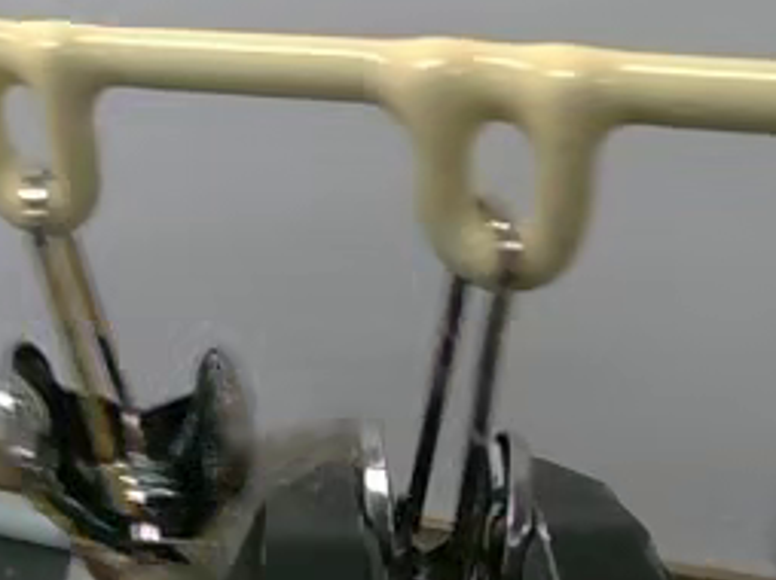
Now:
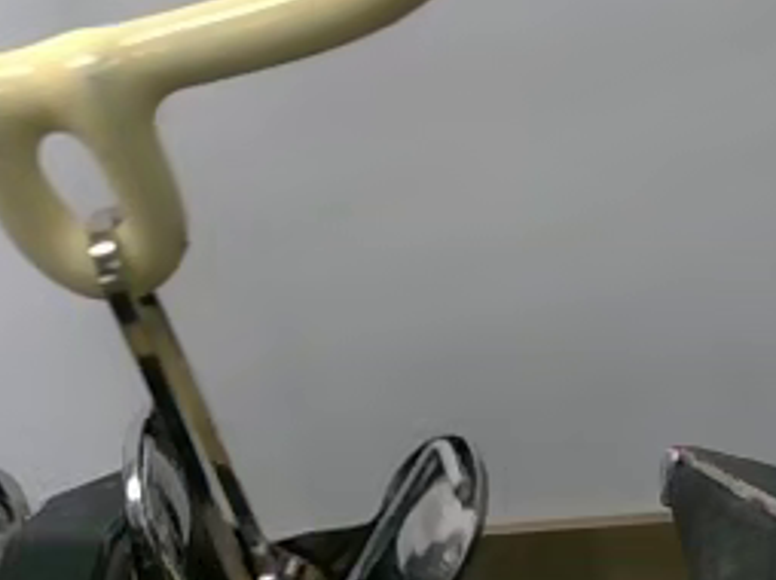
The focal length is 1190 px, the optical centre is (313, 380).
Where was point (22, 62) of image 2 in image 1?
moved
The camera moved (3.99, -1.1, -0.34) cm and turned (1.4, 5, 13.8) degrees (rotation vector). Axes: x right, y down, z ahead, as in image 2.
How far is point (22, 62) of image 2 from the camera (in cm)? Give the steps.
Match in image 1: it moved, so can't triangulate
Estimated depth ≈ 9.3 cm
